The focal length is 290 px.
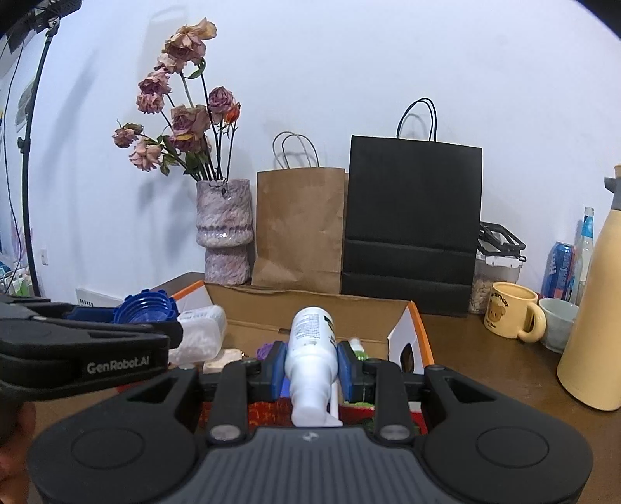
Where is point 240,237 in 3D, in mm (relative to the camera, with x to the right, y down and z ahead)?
(-157, -96, 621)

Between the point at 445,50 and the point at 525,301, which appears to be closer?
the point at 525,301

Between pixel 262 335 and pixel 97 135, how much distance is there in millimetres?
1024

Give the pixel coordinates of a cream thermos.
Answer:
(594, 330)

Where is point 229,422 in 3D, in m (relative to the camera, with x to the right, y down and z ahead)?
(-0.019, 0.034, 0.060)

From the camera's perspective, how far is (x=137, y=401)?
0.067 m

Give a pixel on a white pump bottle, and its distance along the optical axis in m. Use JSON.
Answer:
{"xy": [310, 349], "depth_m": 0.133}

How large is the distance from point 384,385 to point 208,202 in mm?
589

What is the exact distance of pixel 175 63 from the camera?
0.428 m

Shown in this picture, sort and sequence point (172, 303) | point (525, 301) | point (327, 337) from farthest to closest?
point (525, 301) → point (172, 303) → point (327, 337)

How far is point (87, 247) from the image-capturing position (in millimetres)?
918

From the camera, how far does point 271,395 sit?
3.69 inches

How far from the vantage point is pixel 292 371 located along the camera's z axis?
124 millimetres

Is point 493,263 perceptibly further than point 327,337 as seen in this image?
Yes

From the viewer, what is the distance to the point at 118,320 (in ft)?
0.585

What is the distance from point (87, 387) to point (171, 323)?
10.6 cm

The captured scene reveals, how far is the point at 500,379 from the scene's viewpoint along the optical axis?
1.029ft

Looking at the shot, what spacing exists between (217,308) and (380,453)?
0.329m

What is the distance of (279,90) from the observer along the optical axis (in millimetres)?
589
